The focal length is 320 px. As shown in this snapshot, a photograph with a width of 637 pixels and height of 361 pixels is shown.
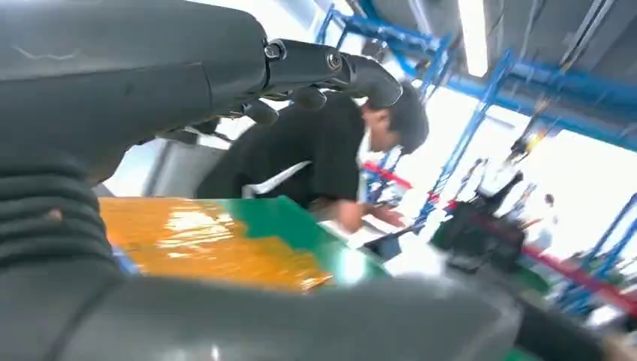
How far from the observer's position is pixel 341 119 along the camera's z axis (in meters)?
0.988

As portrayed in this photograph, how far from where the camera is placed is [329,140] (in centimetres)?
98.5
